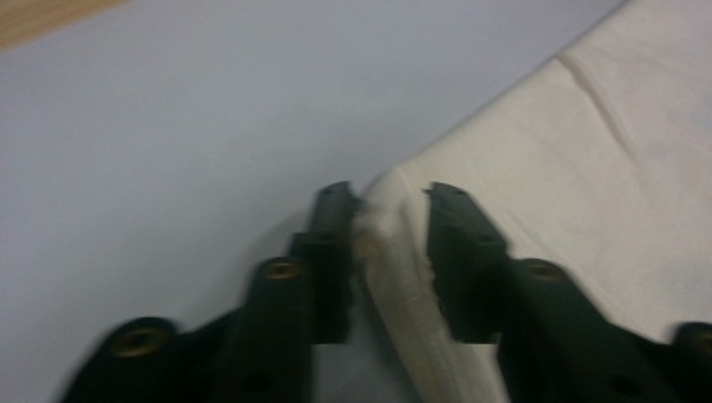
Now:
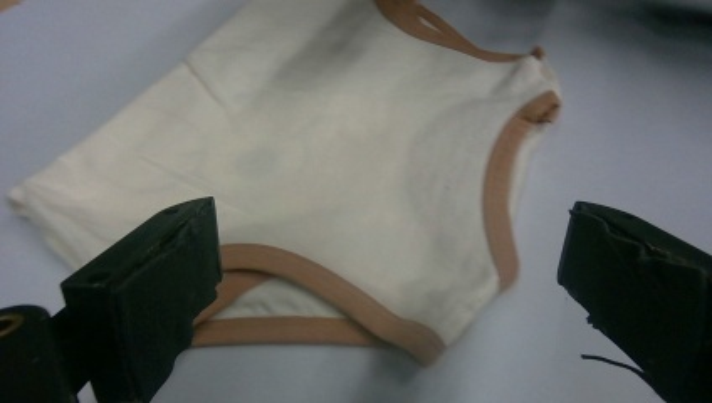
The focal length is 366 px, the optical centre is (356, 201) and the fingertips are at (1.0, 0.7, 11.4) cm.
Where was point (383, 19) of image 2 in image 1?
out of view
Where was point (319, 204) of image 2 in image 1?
out of view
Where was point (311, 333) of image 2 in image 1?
out of view
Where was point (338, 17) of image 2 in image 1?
out of view
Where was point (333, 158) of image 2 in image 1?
out of view
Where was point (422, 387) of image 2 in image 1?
out of view
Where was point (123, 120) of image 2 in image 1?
[478, 134]
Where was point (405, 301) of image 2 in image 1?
out of view
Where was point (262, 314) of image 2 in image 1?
out of view
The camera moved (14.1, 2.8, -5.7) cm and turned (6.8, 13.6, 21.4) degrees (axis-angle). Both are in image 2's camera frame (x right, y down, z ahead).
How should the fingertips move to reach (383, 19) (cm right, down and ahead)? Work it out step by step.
Same point in image 1: out of view, so can't triangulate
Depth by eye ≈ 27.7 cm
Right of the camera = (x - centre x) × depth / focal length = (383 - 356) × 27.7 / 366 = 2.0 cm
Down from the camera = (y - centre y) × depth / focal length = (19 - 201) × 27.7 / 366 = -13.8 cm
From the fingertips = (right, down, depth) - fingertips = (2.0, -13.8, 27.7) - (1.0, 0.7, 11.4) = (1.0, -14.5, 16.3) cm
If I closed now, would that point be between the fingertips? no
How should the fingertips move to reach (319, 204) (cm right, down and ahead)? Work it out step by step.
Same point in image 1: out of view, so can't triangulate
Depth by eye ≈ 18.4 cm
Right of the camera = (x - centre x) × depth / focal length = (319 - 356) × 18.4 / 366 = -1.9 cm
Down from the camera = (y - centre y) × depth / focal length = (204 - 201) × 18.4 / 366 = 0.2 cm
From the fingertips = (right, down, depth) - fingertips = (-1.9, 0.2, 18.4) - (1.0, 0.7, 11.4) = (-2.9, -0.5, 7.0) cm
If I closed now, would that point be between the fingertips? no
